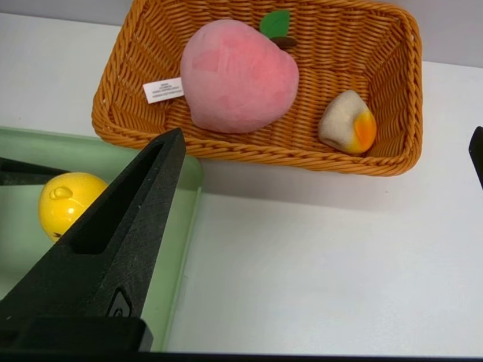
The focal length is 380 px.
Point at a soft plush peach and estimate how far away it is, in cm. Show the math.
Location: (237, 71)
Endpoints: (181, 76), (298, 76)
Size in pixels = 298 - 181 = 117 px
Real size ≈ 11.6 cm
Distance from the camera = focal length · real size / size in pixels = 380 · 11.6 / 117 = 37.7 cm
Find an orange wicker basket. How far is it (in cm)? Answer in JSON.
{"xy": [356, 52], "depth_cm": 43.6}
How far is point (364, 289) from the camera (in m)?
0.365
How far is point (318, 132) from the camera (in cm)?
42.1
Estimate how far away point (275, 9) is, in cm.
40.9
